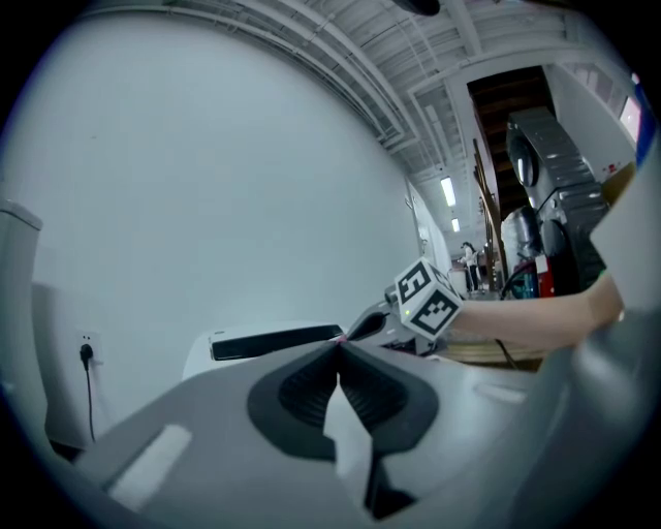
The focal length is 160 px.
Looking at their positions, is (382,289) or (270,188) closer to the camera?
(270,188)

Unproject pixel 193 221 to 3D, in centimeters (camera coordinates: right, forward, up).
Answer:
(-43.5, 37.3, 13.3)

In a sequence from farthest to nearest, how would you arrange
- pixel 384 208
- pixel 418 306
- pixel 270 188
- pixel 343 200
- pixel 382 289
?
pixel 384 208 → pixel 382 289 → pixel 343 200 → pixel 270 188 → pixel 418 306

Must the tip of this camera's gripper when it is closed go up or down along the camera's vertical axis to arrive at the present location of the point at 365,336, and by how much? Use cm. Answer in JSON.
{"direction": "down", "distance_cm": 6.2}

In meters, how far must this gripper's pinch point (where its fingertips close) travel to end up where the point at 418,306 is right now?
0.103

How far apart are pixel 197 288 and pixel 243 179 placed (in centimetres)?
42.6

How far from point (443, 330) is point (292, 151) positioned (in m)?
0.942

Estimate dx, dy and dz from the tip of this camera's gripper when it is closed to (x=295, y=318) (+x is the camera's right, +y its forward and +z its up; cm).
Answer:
(-16.1, 47.1, -15.8)

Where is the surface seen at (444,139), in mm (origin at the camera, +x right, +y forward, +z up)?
(1686, 1714, 1928)

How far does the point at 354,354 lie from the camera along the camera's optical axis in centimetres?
8.6

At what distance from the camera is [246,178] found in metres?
0.513

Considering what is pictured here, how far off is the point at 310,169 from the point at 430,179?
10.120ft

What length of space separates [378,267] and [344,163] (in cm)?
80.9

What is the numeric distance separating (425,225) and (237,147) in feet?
9.674

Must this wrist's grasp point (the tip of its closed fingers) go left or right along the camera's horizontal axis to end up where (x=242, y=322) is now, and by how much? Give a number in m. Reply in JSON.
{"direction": "left", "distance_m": 0.305}

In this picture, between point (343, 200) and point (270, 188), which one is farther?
point (343, 200)

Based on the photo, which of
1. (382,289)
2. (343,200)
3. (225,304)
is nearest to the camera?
(225,304)

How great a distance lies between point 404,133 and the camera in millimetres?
1647

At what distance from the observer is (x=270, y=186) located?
0.586 m

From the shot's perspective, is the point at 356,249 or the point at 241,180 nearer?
the point at 241,180

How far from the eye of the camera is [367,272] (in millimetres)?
991

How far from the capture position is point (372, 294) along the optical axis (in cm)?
99.1

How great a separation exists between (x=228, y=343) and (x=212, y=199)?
463 mm

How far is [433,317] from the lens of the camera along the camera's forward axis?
0.548ft

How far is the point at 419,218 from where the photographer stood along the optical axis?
7.876 feet

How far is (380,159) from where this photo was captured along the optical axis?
1.627m

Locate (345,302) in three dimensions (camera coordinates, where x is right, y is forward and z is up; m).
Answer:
(0.054, 0.796, -0.195)
